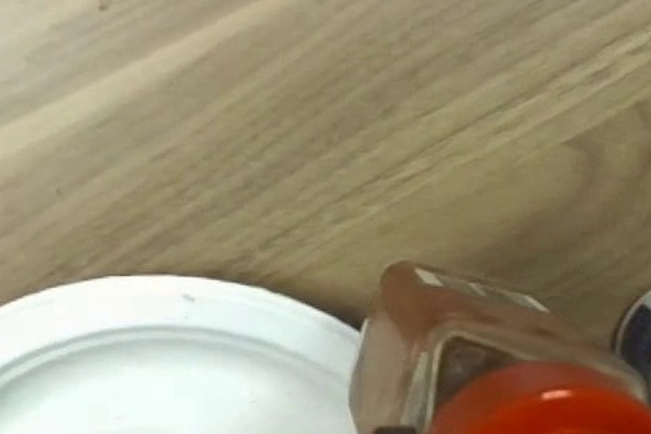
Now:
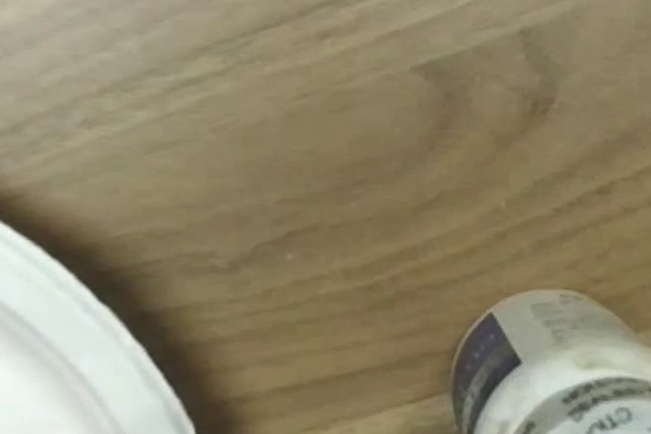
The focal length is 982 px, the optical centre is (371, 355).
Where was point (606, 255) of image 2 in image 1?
out of view
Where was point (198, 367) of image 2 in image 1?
hidden
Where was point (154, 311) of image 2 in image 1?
hidden
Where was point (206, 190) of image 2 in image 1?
[426, 253]
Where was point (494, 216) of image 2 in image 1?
[631, 235]
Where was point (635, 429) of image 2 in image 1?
out of view
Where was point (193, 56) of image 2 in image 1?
[407, 161]
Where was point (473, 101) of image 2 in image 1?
[607, 158]
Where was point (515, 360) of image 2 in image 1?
out of view
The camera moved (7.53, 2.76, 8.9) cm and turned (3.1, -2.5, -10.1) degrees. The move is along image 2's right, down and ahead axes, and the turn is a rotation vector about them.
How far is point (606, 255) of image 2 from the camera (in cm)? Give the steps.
In image 1: out of view, so can't triangulate
Estimated depth ≈ 23.7 cm
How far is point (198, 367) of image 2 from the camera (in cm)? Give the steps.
In image 1: hidden, so can't triangulate
Estimated depth ≈ 24.4 cm
